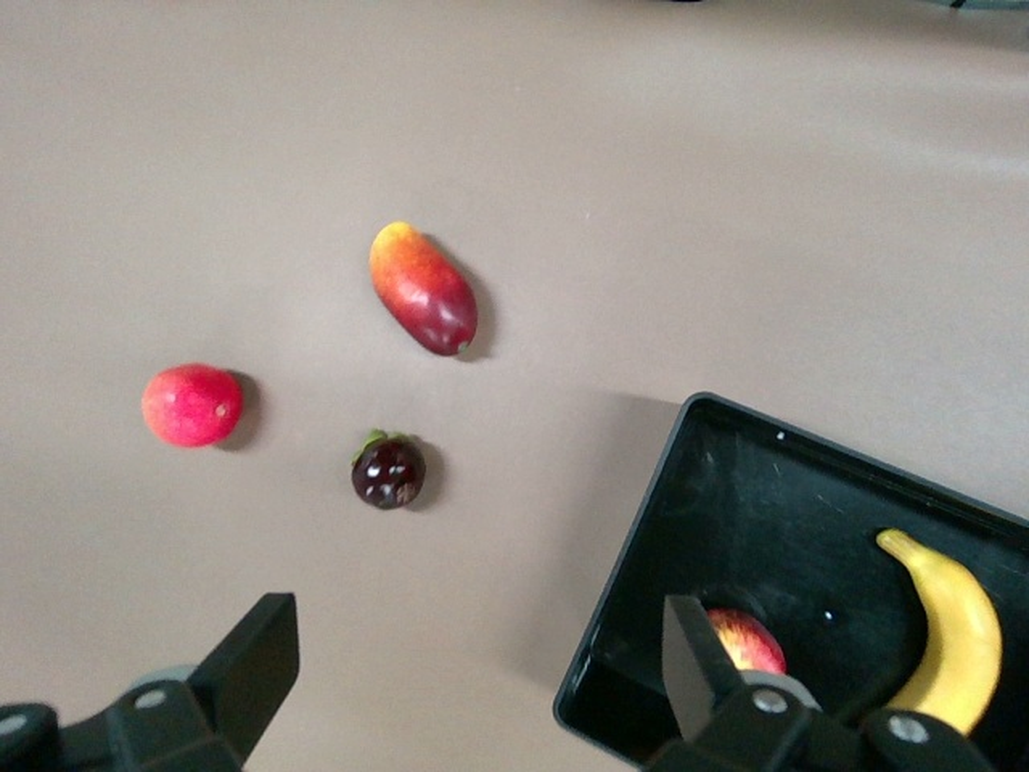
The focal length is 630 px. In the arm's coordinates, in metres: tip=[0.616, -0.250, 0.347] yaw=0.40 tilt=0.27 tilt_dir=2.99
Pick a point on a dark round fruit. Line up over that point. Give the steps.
Dark round fruit: at (388, 475)
Going straight down, the gripper lands at: (607, 488)
Error right in the picture: about -0.168 m
Error up in the picture: about 0.016 m
Picture right, in the arm's axes = (cos(yaw), sin(yaw)) = (cos(0.40), sin(0.40)) = (0.921, 0.389)
Picture up, in the arm's axes = (-sin(yaw), cos(yaw)) = (-0.389, 0.921)
Move = error right * picture right + error up * picture up = -0.168 * (0.921, 0.389) + 0.016 * (-0.389, 0.921) = (-0.161, -0.051) m
Goal = tip + move = (0.616, -0.250) + (-0.161, -0.051) = (0.455, -0.301) m
Distance to move = sqrt((-0.161)^2 + (-0.051)^2) = 0.169 m
Lined up before the move (within 0.02 m)? 0.169 >= 0.02, so no
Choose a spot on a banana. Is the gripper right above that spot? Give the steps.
Banana: at (952, 684)
Going straight down, the gripper lands at: (607, 488)
Error right in the picture: about 0.229 m
Error up in the picture: about -0.125 m
Picture right, in the arm's axes = (cos(yaw), sin(yaw)) = (cos(0.40), sin(0.40)) = (0.921, 0.389)
Picture up, in the arm's axes = (-sin(yaw), cos(yaw)) = (-0.389, 0.921)
Move = error right * picture right + error up * picture up = 0.229 * (0.921, 0.389) + (-0.125) * (-0.389, 0.921) = (0.260, -0.026) m
Goal = tip + move = (0.616, -0.250) + (0.260, -0.026) = (0.876, -0.276) m
Distance to move = sqrt(0.260^2 + (-0.026)^2) = 0.261 m
Lined up (within 0.02 m)? 0.261 >= 0.02, so no
